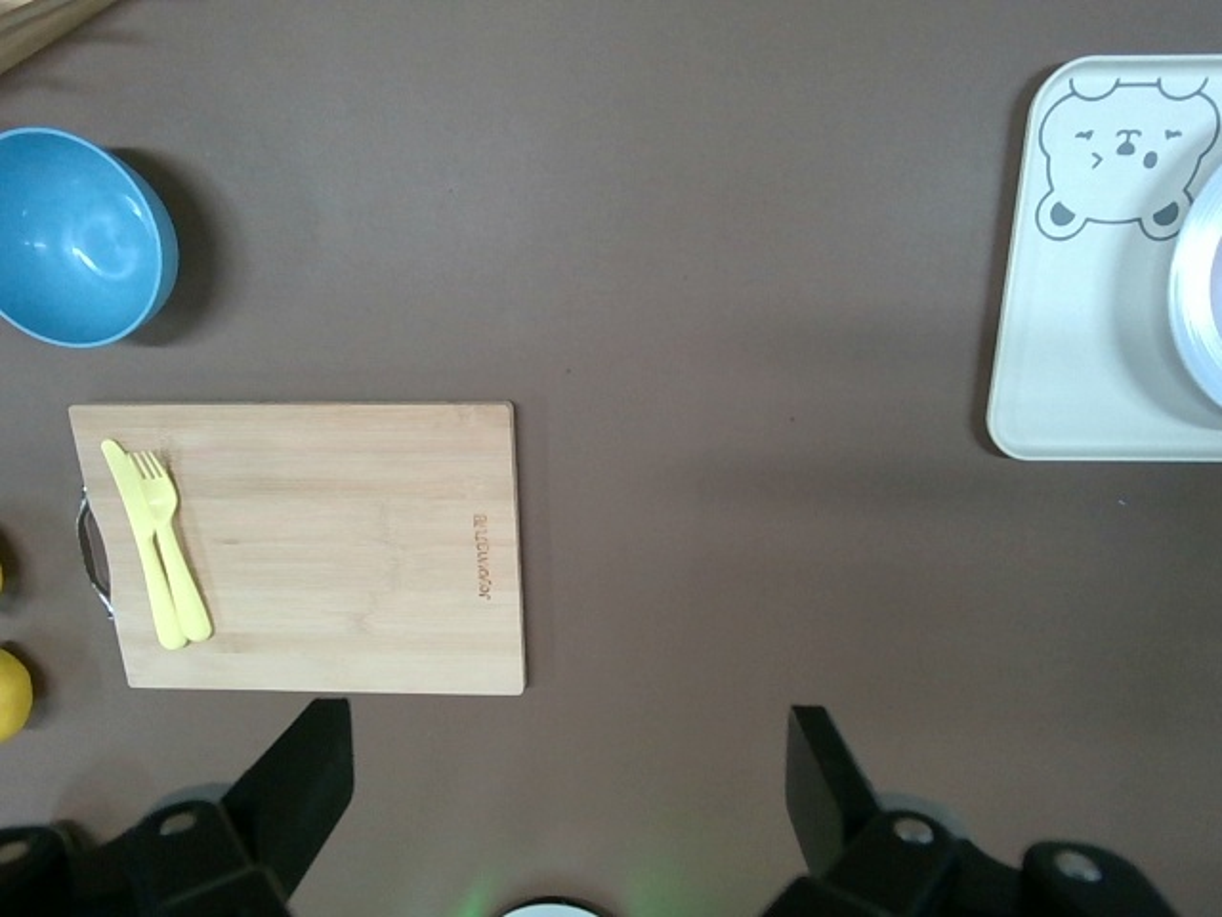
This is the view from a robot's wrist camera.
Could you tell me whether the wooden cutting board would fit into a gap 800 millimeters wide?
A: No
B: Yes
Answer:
B
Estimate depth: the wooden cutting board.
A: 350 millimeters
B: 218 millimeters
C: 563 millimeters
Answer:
C
